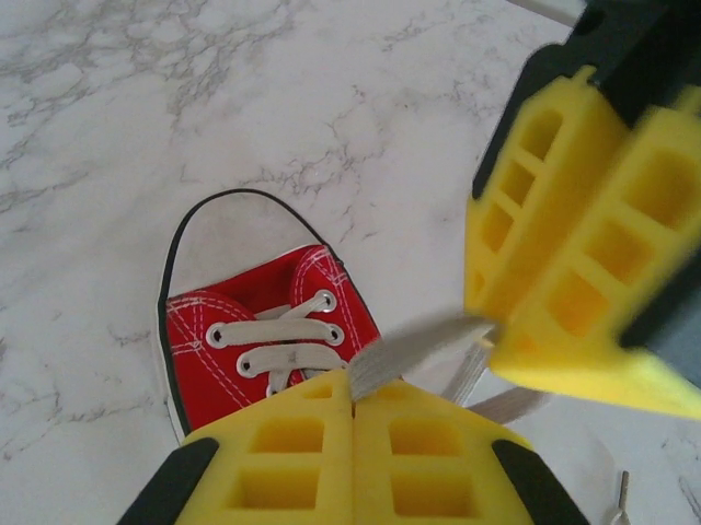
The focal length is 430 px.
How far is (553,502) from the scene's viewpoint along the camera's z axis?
52mm

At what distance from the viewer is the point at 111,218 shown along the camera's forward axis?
0.742 ft

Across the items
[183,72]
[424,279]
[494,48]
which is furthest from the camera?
[494,48]

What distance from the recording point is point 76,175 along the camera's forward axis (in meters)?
0.237

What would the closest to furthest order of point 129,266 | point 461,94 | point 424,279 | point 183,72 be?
point 129,266 < point 424,279 < point 183,72 < point 461,94

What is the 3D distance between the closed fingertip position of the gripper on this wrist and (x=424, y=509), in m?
0.037

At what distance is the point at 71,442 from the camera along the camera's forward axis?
0.166 m

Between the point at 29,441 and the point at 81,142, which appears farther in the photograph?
the point at 81,142

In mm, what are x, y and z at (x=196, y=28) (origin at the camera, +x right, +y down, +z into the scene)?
(-122, -185, 339)

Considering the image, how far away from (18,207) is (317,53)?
241 millimetres

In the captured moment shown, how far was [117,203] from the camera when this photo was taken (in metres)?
0.232

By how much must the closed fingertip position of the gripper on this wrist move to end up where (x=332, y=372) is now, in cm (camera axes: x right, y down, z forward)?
(-0.4, -0.6, -0.6)

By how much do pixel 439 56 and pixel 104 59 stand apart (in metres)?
0.270

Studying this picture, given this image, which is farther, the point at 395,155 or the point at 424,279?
the point at 395,155

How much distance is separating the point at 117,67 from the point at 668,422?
39.8 cm

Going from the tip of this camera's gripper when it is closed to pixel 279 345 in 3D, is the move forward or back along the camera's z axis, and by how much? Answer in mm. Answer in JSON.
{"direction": "forward", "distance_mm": 60}

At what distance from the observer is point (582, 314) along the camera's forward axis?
3.12 inches

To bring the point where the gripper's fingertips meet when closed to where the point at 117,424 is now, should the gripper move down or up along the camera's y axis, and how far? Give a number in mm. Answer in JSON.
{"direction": "down", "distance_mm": 37}

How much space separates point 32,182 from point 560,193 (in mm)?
259

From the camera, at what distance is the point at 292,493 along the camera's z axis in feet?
0.199

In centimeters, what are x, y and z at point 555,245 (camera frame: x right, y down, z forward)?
(4.6, -0.3, 9.5)

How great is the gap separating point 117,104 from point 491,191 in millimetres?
264

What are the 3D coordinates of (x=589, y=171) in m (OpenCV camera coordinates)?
(0.050, -0.019, 0.089)

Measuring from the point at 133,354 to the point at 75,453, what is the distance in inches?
1.67

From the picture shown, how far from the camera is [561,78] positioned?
0.091 meters

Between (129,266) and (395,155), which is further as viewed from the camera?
(395,155)

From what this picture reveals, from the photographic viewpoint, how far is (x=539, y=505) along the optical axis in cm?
5.1
